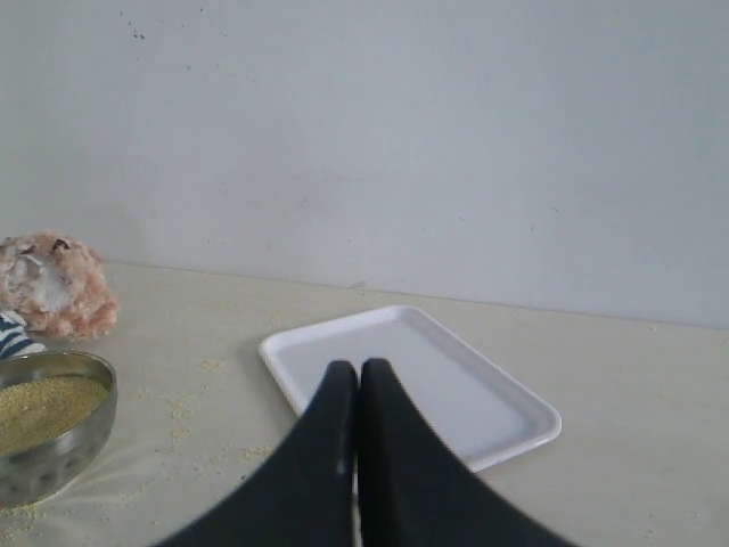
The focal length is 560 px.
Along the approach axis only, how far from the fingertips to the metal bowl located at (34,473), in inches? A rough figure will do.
The metal bowl located at (34,473): 8 inches.
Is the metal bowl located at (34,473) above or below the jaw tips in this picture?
The metal bowl located at (34,473) appears below the jaw tips in the picture.
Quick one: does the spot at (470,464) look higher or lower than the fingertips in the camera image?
The spot at (470,464) is lower in the camera image.
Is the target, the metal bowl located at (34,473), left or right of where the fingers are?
Left, I think.
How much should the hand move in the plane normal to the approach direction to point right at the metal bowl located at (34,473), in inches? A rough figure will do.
Go 8 inches left and 8 inches down.
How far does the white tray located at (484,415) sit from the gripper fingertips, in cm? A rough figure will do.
40 centimeters from the fingertips.
